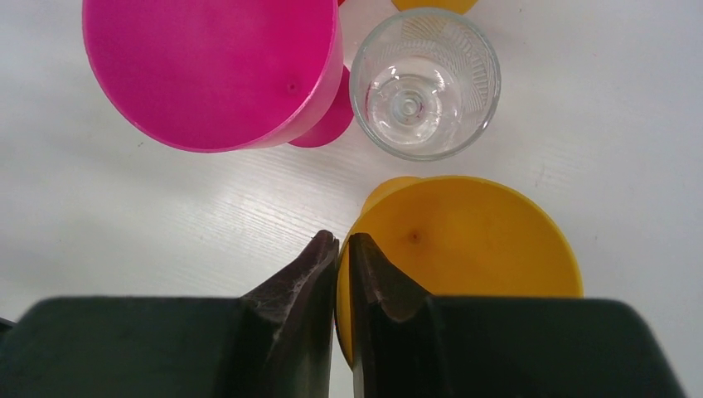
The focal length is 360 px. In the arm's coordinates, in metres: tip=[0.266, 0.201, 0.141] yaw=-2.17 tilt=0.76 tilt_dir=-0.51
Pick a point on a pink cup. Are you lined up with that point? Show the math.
Pink cup: pixel (220, 72)
Spot straight below the gripper: (360, 200)
Error right in the image ≈ -0.062 m
Error up in the image ≈ 0.075 m
Image right, in the arm's axes = (cos(yaw), sin(yaw)) = (cos(-2.17), sin(-2.17)) = (-0.564, -0.826)
Image up, in the arm's axes = (-sin(yaw), cos(yaw)) = (0.826, -0.564)
Move = error right × image right + error up × image up = -0.062 × (-0.564, -0.826) + 0.075 × (0.826, -0.564) = (0.097, 0.009) m
Target = tip + move = (0.266, 0.201) + (0.097, 0.009) = (0.363, 0.210) m
Distance to move = √(0.097² + 0.009²) = 0.097 m
Lined up (within 0.02 m)? 0.097 ≥ 0.02, so no
